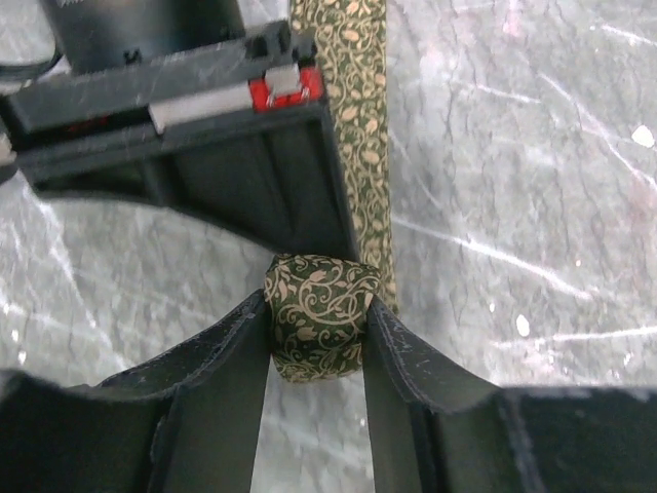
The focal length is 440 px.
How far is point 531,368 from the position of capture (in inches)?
7.51

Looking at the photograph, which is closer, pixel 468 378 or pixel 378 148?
pixel 468 378

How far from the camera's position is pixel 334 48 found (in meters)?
0.206

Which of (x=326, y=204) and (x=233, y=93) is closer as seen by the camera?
(x=233, y=93)

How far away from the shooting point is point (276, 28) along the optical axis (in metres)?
0.123

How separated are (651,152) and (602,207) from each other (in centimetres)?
3.7

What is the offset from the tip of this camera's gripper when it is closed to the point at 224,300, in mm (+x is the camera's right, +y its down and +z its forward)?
(-44, 6, 54)

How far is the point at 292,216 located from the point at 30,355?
144mm

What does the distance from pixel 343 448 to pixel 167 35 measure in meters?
0.168

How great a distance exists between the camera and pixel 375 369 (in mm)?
103

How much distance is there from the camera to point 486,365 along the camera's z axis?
19.2cm

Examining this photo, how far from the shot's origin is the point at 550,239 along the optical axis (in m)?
0.199

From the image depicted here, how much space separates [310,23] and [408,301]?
0.140m

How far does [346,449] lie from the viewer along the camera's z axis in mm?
190

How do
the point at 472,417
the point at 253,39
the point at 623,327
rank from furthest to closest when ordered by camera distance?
the point at 623,327, the point at 253,39, the point at 472,417

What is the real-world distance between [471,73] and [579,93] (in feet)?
0.171

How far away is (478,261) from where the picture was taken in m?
0.199

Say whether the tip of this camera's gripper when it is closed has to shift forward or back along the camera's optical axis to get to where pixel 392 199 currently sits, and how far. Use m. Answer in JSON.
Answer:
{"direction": "forward", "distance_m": 0.057}

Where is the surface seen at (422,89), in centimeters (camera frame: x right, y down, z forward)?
(4.6, -7.6, 21.4)

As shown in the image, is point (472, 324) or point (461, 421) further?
point (472, 324)

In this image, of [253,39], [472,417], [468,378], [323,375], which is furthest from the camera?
[323,375]

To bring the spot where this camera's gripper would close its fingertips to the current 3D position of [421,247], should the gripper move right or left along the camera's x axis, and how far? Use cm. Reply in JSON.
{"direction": "right", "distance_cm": 4.6}

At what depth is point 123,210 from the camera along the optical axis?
0.213 metres

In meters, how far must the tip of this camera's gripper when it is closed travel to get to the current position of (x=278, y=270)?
0.017

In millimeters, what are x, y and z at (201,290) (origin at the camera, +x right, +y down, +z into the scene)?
(-58, 20, 205)

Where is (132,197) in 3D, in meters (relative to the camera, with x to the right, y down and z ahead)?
(-0.066, -0.016, 0.150)

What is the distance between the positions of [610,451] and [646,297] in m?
0.202
